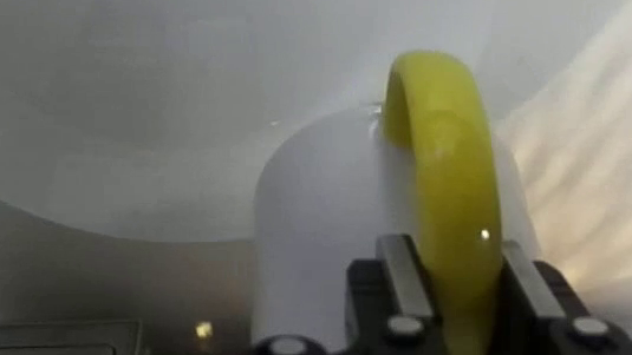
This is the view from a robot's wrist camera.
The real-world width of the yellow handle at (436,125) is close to 0.016 m.
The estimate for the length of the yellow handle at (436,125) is 0.061 m.
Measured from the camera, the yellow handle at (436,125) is 0.158 m away.
